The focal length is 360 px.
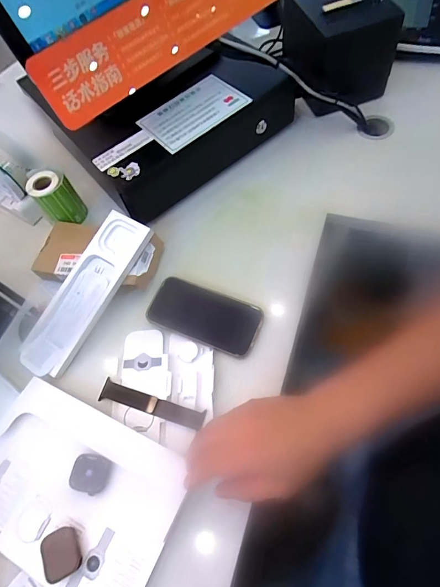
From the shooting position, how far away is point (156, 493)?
0.371m

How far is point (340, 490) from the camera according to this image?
479mm

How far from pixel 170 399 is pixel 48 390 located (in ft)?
0.475

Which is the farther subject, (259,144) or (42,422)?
(259,144)

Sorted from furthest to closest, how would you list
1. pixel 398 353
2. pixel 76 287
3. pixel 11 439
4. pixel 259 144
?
pixel 259 144
pixel 76 287
pixel 11 439
pixel 398 353

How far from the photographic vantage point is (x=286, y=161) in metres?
0.583

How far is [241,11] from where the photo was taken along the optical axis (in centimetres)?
48.5

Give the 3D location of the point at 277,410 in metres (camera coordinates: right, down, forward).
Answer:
(0.053, 0.109, 0.335)

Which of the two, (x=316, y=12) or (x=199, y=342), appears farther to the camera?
(x=316, y=12)

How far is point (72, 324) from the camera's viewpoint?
1.538 feet

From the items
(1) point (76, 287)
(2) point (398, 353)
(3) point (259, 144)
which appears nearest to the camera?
(2) point (398, 353)

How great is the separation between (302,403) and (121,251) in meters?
0.296

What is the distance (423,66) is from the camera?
627 millimetres

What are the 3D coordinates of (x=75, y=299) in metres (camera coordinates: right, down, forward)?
(-0.191, 0.008, 0.477)

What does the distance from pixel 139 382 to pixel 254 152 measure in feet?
1.272

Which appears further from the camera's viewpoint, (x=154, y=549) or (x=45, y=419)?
(x=45, y=419)

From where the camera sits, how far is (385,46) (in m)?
0.600

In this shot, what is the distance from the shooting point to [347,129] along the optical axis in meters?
0.590

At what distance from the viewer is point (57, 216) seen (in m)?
0.530

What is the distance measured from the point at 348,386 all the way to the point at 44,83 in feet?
1.494

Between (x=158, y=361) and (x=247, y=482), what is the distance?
19.0 cm

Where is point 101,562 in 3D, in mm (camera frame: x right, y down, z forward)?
(-115, 263, 352)

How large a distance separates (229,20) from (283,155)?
0.646 feet
